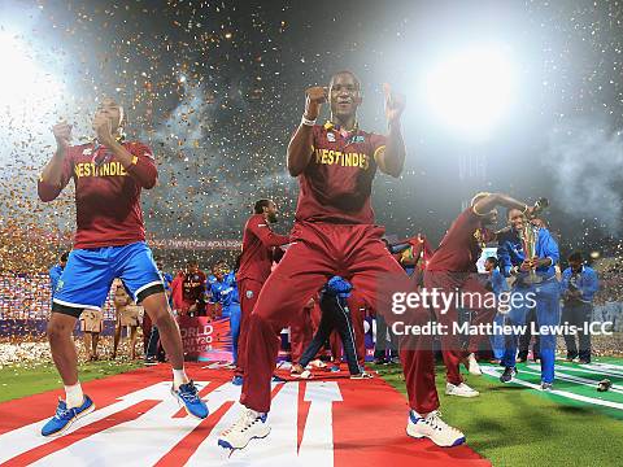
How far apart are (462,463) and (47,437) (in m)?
2.63

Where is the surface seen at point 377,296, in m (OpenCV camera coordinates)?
(0.40, 0.39, 3.50)

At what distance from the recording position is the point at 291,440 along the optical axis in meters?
3.70

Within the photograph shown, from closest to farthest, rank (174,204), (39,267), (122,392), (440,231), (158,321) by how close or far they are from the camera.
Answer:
(158,321)
(122,392)
(174,204)
(39,267)
(440,231)

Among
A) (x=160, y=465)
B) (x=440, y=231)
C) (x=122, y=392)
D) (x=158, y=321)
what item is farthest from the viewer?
(x=440, y=231)

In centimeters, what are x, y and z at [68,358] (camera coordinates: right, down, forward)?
(-180, 93, 418)

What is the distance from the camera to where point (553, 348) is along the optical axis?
255 inches

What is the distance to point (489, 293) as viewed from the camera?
30.6 ft

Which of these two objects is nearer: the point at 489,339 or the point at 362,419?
the point at 362,419

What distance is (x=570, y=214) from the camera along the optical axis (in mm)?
36725

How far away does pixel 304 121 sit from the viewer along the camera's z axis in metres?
3.46

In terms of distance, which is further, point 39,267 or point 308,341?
point 39,267

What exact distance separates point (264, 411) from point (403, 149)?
6.09 feet

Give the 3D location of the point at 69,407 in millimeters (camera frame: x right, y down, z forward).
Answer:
(-1743, 1257, 4062)

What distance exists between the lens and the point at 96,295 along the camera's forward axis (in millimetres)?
4224

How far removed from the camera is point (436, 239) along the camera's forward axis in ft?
119

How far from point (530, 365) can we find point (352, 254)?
788cm

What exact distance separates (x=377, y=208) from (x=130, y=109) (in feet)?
59.2

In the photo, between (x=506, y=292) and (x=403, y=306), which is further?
(x=506, y=292)

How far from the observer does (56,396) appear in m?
5.95

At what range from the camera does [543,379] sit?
656 centimetres

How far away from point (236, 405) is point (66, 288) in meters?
1.94

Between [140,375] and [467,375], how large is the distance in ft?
15.7
